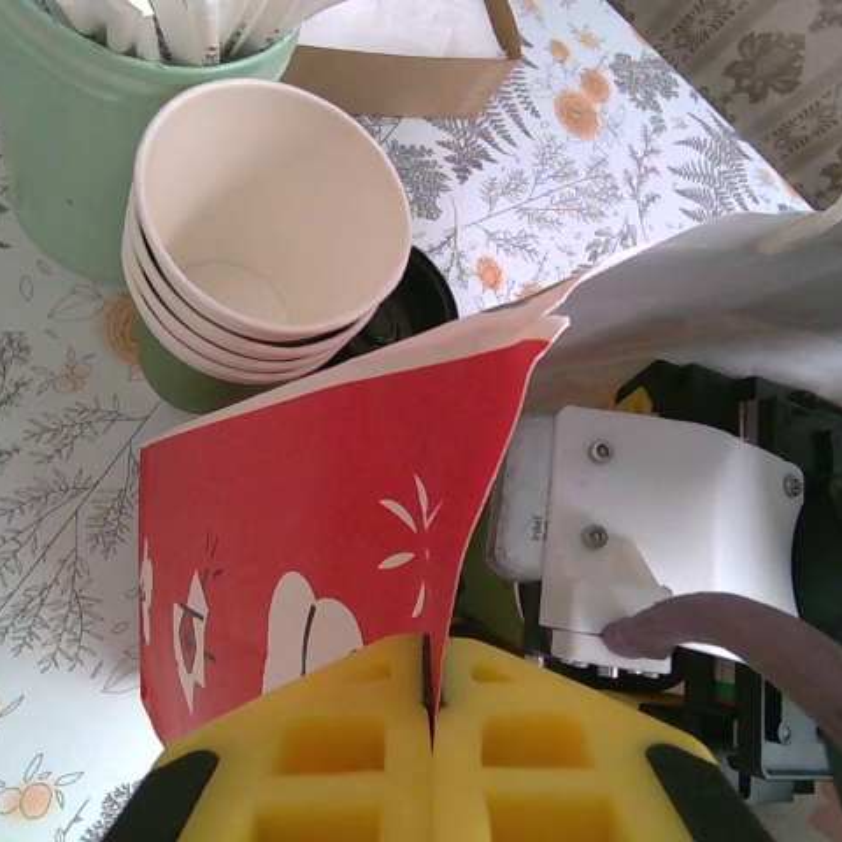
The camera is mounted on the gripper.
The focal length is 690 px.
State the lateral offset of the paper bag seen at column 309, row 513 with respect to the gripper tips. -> Left by 22 mm
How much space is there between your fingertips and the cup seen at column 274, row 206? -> 223 mm
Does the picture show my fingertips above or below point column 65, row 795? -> Above
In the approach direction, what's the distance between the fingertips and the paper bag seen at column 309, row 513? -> 38 mm
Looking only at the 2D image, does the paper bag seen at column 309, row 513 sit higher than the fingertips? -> Yes
